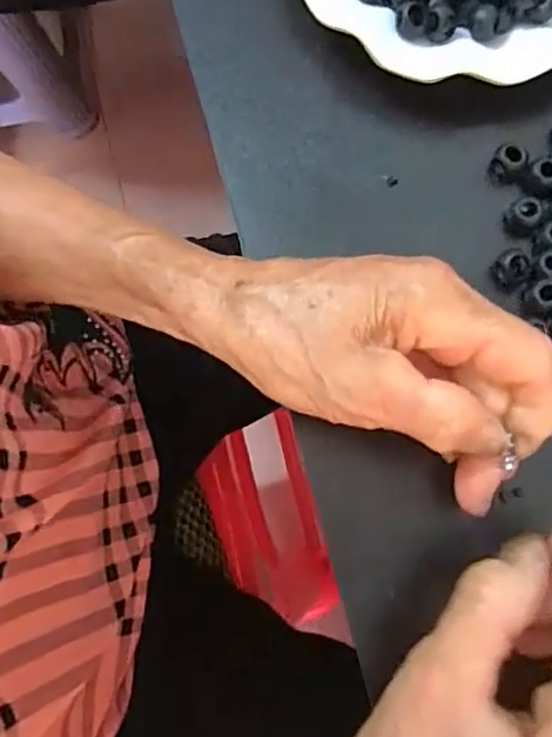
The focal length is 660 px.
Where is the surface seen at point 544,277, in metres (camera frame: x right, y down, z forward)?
(0.115, -0.039, 0.269)

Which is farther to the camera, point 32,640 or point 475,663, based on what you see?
point 32,640

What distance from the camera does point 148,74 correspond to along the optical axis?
1.24m

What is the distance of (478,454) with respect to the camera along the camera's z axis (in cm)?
22.7

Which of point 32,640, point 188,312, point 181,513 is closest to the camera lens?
point 188,312

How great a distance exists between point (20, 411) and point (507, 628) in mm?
225

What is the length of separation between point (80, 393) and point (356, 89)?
223 millimetres

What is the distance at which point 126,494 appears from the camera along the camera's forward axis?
0.40 meters

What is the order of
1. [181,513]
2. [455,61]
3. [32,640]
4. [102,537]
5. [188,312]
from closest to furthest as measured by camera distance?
[188,312] → [455,61] → [32,640] → [102,537] → [181,513]

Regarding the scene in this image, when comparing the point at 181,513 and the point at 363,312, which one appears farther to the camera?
the point at 181,513

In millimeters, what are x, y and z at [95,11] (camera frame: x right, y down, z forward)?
(-316, -638, 1151)

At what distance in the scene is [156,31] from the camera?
1172 millimetres

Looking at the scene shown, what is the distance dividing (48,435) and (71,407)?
0.04 meters

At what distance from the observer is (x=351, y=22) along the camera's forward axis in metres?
0.28

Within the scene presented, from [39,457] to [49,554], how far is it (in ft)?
0.15

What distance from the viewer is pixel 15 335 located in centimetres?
31.2

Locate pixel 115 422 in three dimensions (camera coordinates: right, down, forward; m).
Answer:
(-0.084, 0.027, 0.371)

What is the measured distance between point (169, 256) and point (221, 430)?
305 mm

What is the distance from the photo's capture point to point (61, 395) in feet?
1.19

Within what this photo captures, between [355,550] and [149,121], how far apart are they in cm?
119.0

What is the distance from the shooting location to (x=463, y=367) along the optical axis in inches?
8.79

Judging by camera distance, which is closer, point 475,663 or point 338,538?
point 475,663

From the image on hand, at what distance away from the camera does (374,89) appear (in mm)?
308
